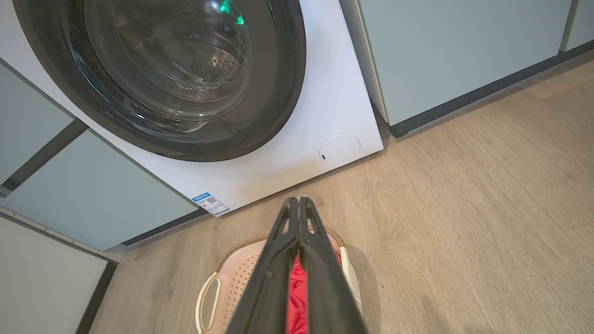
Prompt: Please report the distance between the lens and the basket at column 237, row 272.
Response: 50.4 centimeters

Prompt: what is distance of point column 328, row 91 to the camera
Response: 50.9 centimeters

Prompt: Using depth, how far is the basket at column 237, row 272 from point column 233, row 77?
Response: 42.5 centimeters

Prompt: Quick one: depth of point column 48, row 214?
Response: 74.7 centimeters

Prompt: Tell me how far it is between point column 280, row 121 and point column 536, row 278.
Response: 53.9 centimeters

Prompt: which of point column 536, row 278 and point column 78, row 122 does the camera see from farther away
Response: point column 78, row 122

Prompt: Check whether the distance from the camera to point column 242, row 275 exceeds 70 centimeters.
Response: no

